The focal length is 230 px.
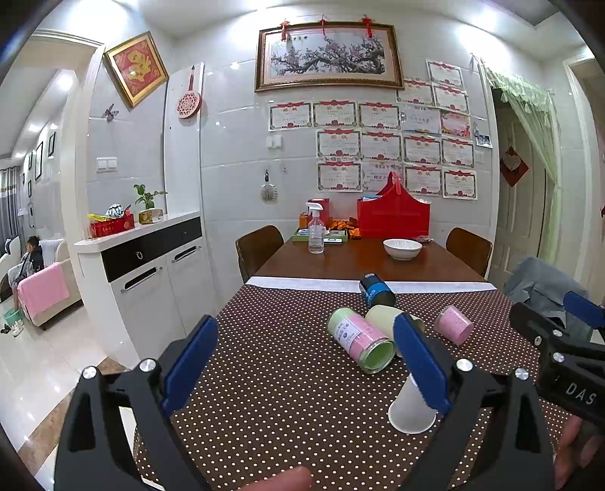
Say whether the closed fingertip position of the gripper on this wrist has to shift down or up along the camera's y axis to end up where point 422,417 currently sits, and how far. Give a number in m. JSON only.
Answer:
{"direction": "down", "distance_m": 0.176}

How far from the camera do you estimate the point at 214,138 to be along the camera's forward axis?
1.428 metres

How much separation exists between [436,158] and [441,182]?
160 millimetres

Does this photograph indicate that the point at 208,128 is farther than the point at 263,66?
Yes

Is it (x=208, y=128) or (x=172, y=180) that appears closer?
(x=208, y=128)

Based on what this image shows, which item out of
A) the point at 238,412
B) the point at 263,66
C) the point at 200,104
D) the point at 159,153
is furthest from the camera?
the point at 159,153

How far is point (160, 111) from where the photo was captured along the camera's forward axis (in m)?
1.336

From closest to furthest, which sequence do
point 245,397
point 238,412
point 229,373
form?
point 238,412 → point 245,397 → point 229,373

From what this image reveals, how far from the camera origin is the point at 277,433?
0.242m

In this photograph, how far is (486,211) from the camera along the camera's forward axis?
4.153ft

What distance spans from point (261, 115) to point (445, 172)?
126.8 cm

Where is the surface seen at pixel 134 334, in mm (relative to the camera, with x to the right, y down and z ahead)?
(-877, 425, 915)

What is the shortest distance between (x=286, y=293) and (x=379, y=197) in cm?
82.6

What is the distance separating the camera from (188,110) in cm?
131.0

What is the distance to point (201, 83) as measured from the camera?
1.284 m

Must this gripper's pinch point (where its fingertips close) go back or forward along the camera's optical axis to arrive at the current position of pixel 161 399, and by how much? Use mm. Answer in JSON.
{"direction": "back", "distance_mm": 76}

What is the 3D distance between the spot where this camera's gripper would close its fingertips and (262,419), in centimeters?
25.0

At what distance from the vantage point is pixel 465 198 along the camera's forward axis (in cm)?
127.4

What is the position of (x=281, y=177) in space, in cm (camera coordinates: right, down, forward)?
(-14.6, -48.8, 144.4)

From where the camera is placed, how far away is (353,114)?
1.253m

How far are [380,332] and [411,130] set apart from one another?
1370mm

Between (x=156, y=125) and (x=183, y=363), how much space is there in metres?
1.977

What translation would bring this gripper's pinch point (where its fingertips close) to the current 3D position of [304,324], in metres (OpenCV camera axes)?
(0.002, 0.126, 0.377)

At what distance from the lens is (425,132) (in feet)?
3.946

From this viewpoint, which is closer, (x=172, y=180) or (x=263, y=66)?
(x=263, y=66)

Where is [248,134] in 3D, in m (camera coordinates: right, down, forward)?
(-0.373, -0.798, 1.389)

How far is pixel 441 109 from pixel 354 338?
1.569m
